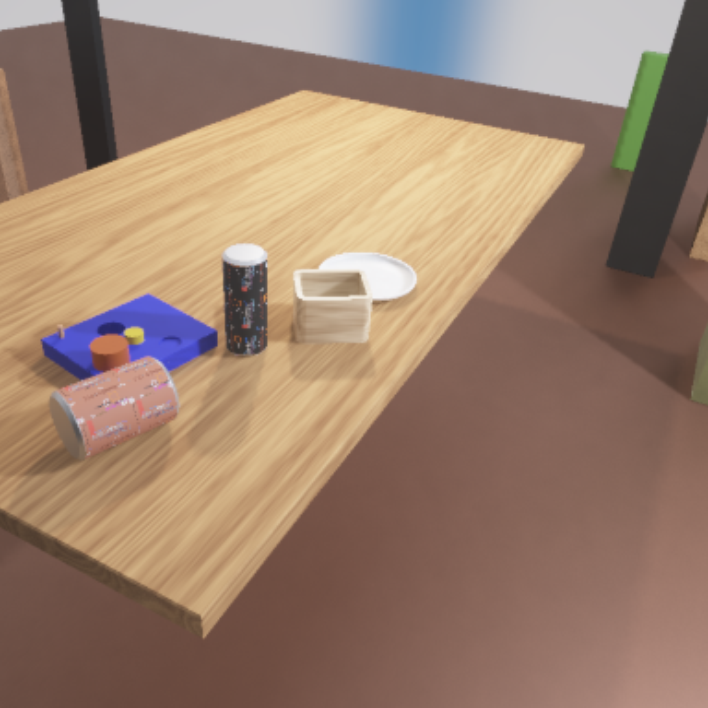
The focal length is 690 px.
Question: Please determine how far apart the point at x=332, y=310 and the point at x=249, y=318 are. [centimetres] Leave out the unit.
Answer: 10.9

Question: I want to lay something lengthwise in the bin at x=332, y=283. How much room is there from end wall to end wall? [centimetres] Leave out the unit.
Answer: 8.3

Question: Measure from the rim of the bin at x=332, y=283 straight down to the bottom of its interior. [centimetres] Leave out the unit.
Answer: 5.9

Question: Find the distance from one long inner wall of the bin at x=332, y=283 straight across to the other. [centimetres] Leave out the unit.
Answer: 6.7

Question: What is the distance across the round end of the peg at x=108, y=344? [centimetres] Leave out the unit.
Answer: 4.1

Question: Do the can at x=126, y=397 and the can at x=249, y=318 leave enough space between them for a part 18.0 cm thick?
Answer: no

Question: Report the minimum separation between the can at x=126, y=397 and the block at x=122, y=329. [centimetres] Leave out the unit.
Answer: 1.9

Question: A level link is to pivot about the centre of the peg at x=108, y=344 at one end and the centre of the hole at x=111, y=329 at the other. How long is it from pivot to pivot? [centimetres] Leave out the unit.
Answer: 7.2

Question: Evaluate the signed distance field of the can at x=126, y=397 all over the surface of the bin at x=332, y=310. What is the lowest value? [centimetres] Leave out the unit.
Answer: 20.8

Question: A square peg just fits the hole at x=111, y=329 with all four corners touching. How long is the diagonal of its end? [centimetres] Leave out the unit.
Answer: 3.4

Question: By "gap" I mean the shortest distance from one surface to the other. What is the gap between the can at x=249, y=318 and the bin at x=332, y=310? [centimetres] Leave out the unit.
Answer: 3.9

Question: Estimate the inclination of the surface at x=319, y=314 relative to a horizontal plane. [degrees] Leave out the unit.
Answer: 90

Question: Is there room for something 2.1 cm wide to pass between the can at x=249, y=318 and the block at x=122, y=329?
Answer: no

